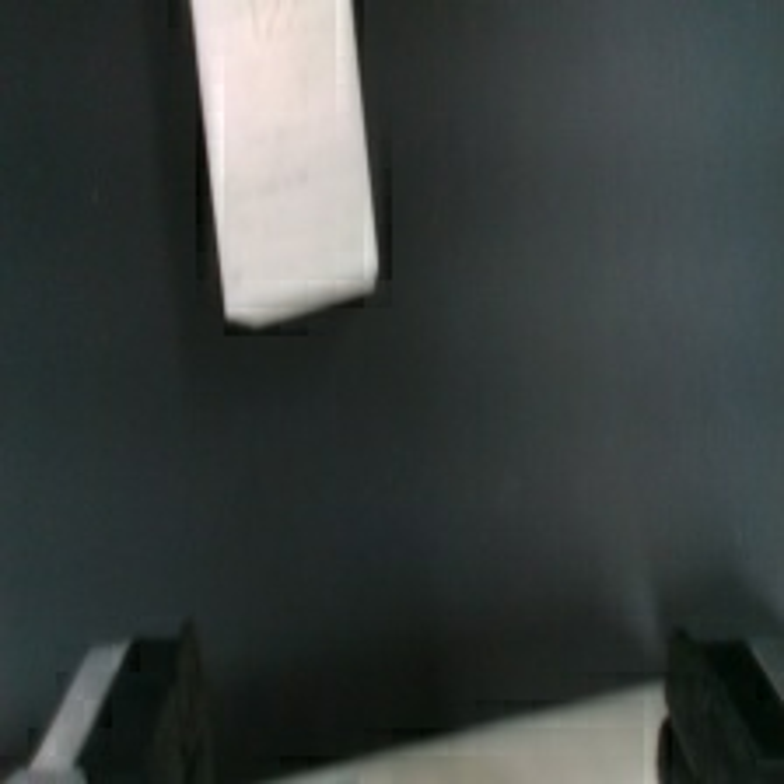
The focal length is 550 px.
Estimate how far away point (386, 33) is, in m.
0.140
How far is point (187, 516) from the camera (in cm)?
13.8
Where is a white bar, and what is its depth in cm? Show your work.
Position in the image: (281, 96)
Edge pixels: (212, 164), (365, 148)
Apparent size = sqrt((365 - 212)^2 + (164 - 148)^2) = 154 px
Actual size ≈ 3.0 cm
Distance from the camera = focal length * actual size / apparent size = 550 * 3.0 / 154 = 10.7 cm
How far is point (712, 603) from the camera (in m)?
0.147
